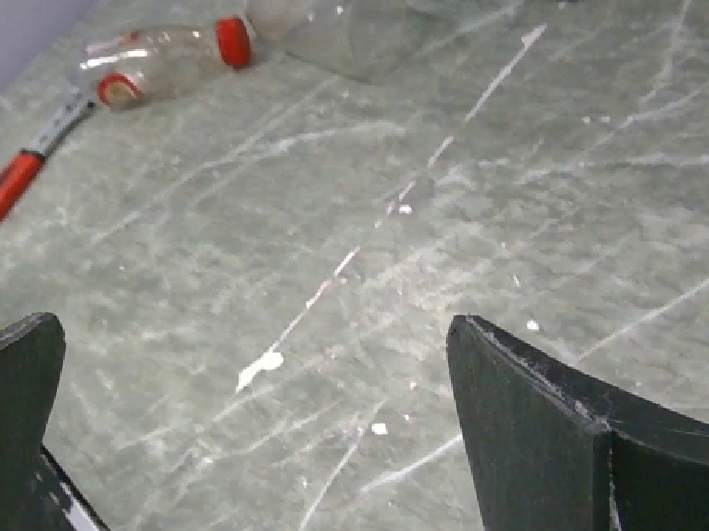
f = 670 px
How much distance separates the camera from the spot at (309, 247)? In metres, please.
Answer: 0.432 metres
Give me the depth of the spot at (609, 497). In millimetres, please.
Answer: 81 millimetres
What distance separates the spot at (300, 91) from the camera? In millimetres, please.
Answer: 522 millimetres
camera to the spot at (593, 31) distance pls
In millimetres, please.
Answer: 463 millimetres
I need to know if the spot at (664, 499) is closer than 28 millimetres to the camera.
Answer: no
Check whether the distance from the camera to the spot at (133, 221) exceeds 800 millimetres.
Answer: no
